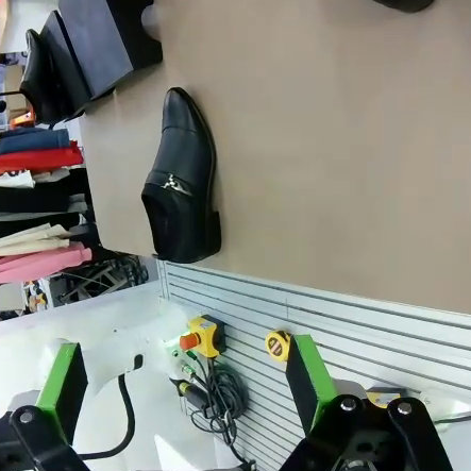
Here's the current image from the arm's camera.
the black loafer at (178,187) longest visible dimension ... 26.9 centimetres
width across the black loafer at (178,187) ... 9.9 centimetres
